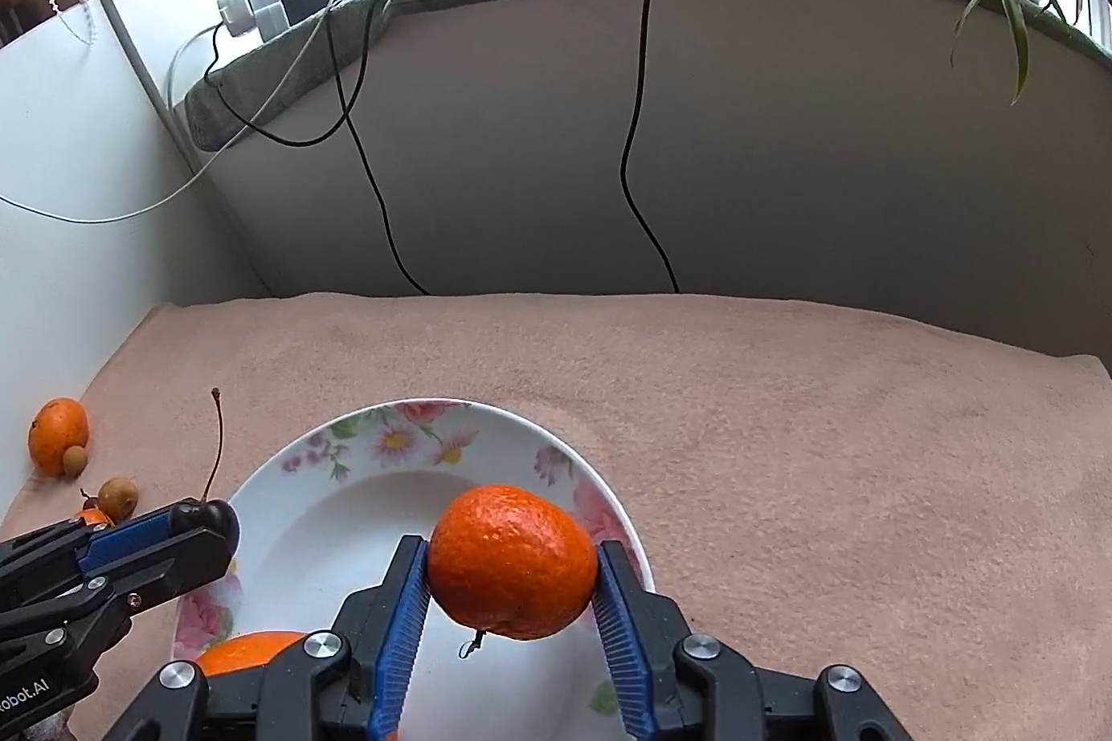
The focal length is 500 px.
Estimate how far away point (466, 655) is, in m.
0.151
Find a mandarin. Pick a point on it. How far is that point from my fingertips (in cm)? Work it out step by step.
Where the fingertips would meet: pixel (509, 564), depth ≈ 12.9 cm
Mandarin: pixel (512, 583), depth ≈ 9.8 cm
Ahead = object depth - fingertip depth = 9.8 - 12.9 = -3.1 cm
Right of the fingertips ≈ 0.0 cm
Down from the fingertips ≈ -0.5 cm
Straight-line distance = √(ahead² + right² + down²) = √((-3.1)² + 0.0² + (-0.5)²) = 3.1 cm
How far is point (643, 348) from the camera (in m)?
0.218
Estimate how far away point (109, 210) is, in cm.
36.4
